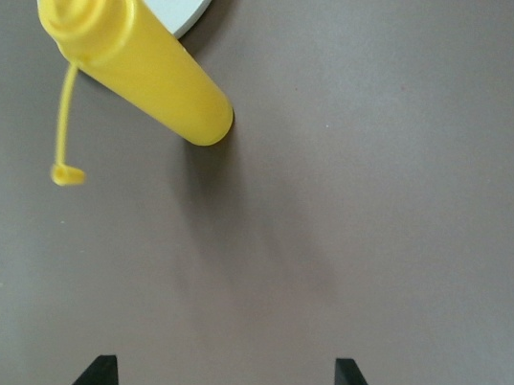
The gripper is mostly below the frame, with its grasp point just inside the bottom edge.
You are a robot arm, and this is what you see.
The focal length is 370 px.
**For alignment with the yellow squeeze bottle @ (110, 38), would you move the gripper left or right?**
left

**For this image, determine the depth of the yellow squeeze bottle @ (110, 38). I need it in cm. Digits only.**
16.9

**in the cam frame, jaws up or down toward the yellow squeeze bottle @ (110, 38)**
up

